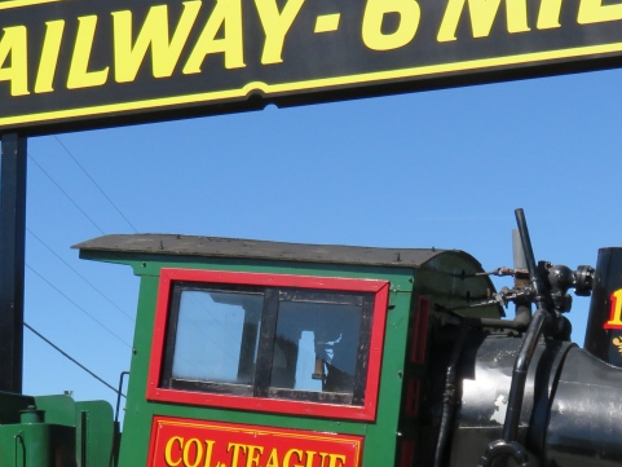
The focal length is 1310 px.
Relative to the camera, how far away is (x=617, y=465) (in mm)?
8352

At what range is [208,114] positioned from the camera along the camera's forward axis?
467 inches

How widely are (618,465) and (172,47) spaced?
18.8 feet

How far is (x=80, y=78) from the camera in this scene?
40.2ft

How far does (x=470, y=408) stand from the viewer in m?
8.78

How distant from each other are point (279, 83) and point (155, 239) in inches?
106

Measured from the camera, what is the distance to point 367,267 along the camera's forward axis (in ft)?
28.3

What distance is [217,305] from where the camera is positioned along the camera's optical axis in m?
8.94

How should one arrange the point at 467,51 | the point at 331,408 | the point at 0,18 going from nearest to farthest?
the point at 331,408
the point at 467,51
the point at 0,18

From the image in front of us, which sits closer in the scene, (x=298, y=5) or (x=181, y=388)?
(x=181, y=388)

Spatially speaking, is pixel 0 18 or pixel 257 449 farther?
pixel 0 18

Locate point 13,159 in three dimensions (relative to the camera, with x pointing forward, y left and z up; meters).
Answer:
(12.38, 2.77, 0.68)

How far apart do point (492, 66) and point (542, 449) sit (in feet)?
11.3

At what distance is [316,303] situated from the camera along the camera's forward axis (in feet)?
28.6

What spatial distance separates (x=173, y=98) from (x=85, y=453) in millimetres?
3462

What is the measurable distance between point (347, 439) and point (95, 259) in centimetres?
224

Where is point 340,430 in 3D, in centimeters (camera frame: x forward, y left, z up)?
(851, -19, -128)

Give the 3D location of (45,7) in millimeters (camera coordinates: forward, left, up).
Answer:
(12543, 2490, 2121)

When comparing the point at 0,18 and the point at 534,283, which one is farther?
the point at 0,18

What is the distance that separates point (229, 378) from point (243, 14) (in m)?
4.04

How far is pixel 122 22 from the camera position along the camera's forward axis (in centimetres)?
1217

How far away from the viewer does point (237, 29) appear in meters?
11.7

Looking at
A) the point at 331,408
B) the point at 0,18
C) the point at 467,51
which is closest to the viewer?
the point at 331,408
